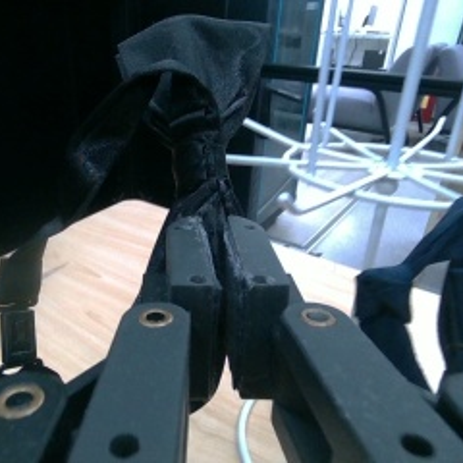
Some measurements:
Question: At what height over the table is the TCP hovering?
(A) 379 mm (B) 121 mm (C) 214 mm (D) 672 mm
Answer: C

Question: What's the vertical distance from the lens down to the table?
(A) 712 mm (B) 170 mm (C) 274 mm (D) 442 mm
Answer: C

